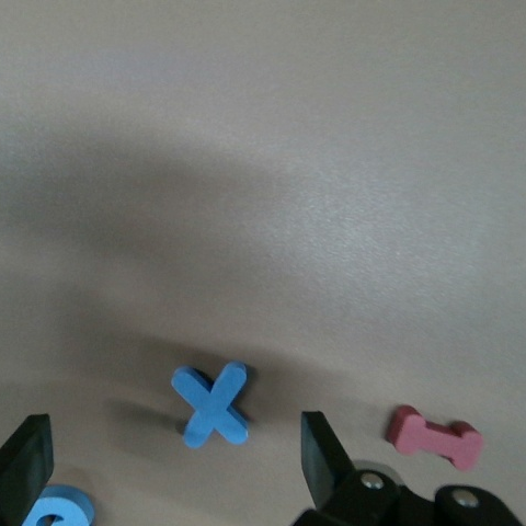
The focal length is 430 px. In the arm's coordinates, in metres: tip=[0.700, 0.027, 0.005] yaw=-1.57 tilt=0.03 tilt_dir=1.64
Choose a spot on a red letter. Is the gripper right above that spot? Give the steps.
Red letter: pixel (435, 436)
Where the gripper would land: (179, 409)
Error right in the image: about 0.101 m
Error up in the image: about -0.009 m
Image right, in the arm's axes = (cos(yaw), sin(yaw)) = (cos(-1.57), sin(-1.57)) = (0.001, -1.000)
Image up, in the arm's axes = (-sin(yaw), cos(yaw)) = (1.000, 0.001)
Move = error right * image right + error up * image up = 0.101 * (0.001, -1.000) + (-0.009) * (1.000, 0.001) = (-0.009, -0.101) m
Goal = tip + move = (0.700, 0.027) + (-0.009, -0.101) = (0.691, -0.074) m
Distance to move = sqrt((-0.009)^2 + (-0.101)^2) = 0.101 m
Lined up (within 0.02 m)? 0.101 >= 0.02, so no
